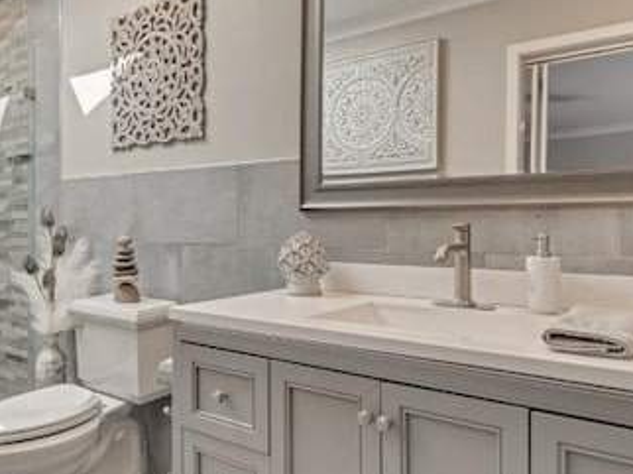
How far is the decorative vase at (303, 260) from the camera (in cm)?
165.8
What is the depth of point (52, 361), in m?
2.415
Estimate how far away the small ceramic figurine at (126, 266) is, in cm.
224.8
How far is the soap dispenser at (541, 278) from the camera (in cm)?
130.3
